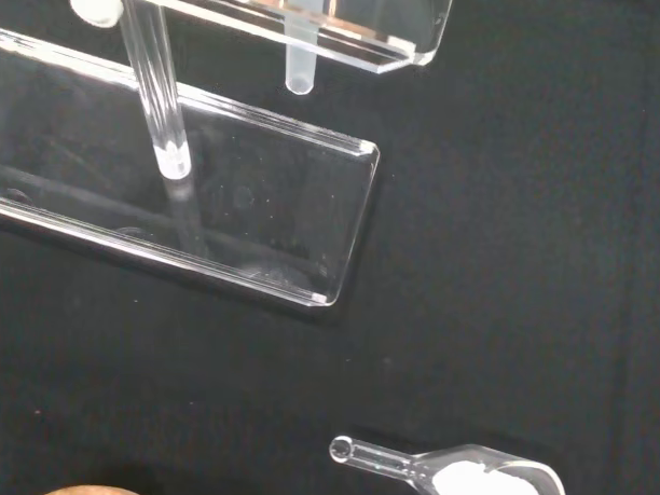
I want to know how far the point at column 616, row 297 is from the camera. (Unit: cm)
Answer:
34.8
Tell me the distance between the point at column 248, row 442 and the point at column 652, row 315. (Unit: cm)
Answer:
21.7
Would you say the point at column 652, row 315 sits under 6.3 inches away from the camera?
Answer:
no
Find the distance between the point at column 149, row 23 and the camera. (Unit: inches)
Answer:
9.2
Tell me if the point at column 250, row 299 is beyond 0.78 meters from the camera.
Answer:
no
